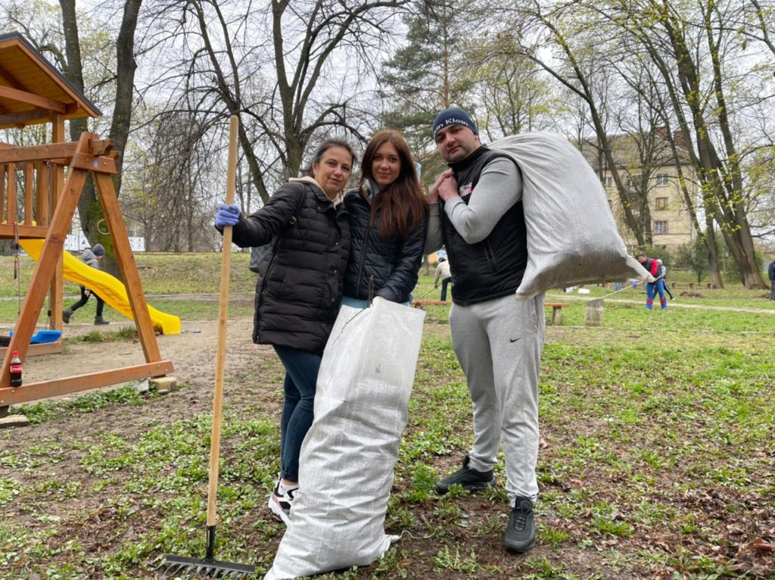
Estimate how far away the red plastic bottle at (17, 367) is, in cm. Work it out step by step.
Opposite edges: (16, 351), (16, 387)
Real span ≈ 26.9 cm
Apparent span = 387 - 351 = 36 px
Focal length ≈ 560 px
Distance = focal length · real span / apparent span = 560 · 26.9 / 36 = 418.4 cm
